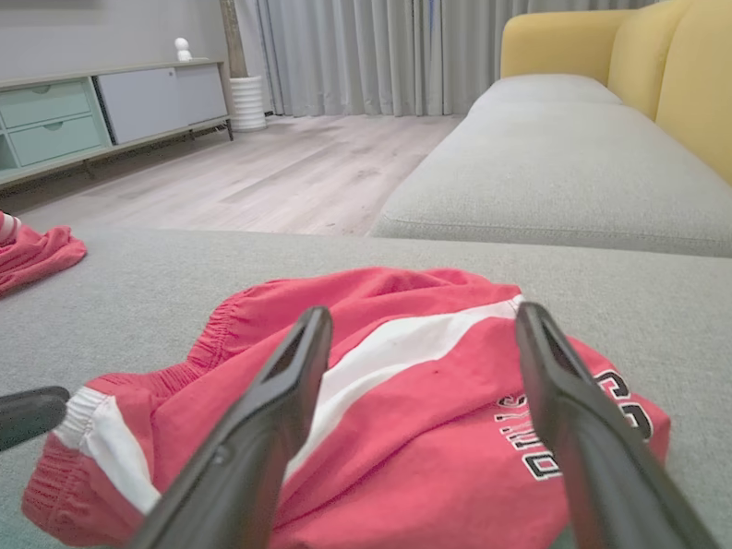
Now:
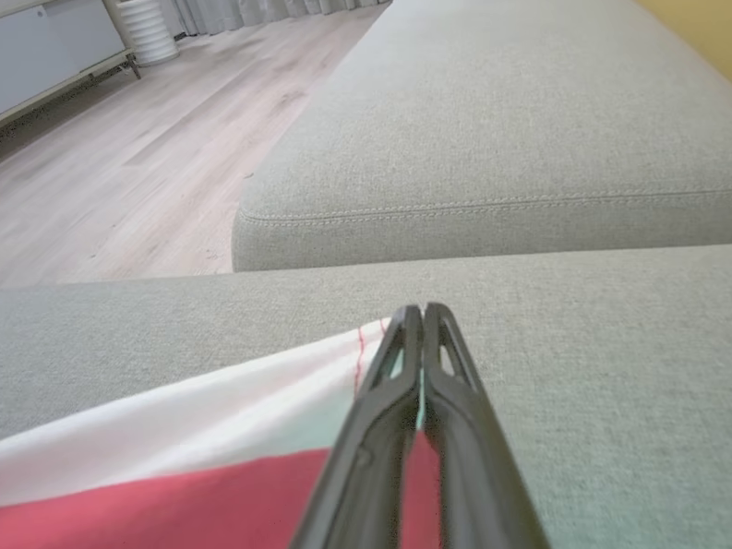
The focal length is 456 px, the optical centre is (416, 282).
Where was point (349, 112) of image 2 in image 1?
[461, 168]
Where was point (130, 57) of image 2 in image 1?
[227, 122]
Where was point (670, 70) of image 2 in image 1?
[690, 174]
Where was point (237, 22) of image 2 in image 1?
[319, 111]
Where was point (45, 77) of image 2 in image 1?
[161, 124]
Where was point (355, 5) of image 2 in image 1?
[423, 114]
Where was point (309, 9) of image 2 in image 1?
[383, 110]
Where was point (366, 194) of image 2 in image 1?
[479, 214]
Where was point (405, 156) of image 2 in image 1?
[506, 196]
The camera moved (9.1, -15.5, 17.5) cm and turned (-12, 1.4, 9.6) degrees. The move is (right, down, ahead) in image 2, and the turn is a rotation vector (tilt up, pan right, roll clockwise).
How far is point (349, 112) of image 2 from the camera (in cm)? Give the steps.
In image 1: (461, 168)
Lens distortion: small
Corrected for the turn = (461, 168) rotated by (12, -1.4, -9.6) degrees = (423, 54)
Shift in x = 423 - 349 = 74 px
Pixels from centre = 423 - 416 = 7 px
Depth = (focal length * move right - pixels from centre * move ahead) / shift = (456 * 9.1 - 7 * 17.5) / 74 = (4149.6 - 122.5) / 74 = 4027.1 / 74 = 54.4 cm
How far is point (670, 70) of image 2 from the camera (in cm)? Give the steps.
In image 1: (690, 174)
Lens distortion: small
Corrected for the turn = (690, 174) rotated by (12, -1.4, -9.6) degrees = (666, 21)
Shift in y = 21 - 70 = -49 px
Pixels from centre = 21 - 282 = -261 px
Depth = (focal length * move down - pixels from centre * move ahead) / shift = (456 * (-15.5) - (-261) * 17.5) / (-49) = (-7068 - (-4567.5)) / (-49) = -2500.5 / (-49) = 51.0 cm
